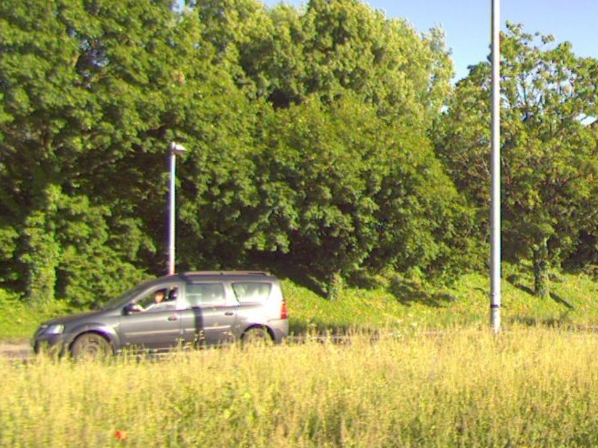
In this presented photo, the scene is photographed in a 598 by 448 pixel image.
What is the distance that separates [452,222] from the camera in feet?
138

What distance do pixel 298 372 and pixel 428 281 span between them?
107 feet

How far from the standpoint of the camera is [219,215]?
33.4m

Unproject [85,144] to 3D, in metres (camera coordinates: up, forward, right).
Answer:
(2.74, 34.56, -7.49)

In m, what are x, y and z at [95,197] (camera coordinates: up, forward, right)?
(0.85, 32.61, -6.80)

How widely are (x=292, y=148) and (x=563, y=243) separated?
18.9 meters

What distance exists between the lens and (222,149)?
34.1 metres

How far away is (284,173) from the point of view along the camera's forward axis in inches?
1300

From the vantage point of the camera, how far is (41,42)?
28677 mm

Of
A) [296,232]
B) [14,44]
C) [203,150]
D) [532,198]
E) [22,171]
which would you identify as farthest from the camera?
[532,198]

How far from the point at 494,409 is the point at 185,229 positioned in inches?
1232

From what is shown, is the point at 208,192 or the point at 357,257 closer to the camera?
the point at 208,192

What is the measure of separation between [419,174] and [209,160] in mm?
7884

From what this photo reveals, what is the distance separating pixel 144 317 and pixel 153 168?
646 inches

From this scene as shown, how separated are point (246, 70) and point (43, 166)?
16.4 m

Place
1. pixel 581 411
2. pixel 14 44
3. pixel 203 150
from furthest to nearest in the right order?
pixel 203 150
pixel 14 44
pixel 581 411

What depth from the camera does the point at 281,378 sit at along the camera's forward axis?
6579 mm

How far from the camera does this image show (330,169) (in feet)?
105

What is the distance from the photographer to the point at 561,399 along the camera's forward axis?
21.0 ft

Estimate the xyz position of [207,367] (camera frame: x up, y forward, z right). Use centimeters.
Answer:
(-112, 727, -71)

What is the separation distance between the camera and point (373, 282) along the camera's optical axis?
38111 millimetres

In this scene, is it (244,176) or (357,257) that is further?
(357,257)

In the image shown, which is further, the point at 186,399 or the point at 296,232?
the point at 296,232
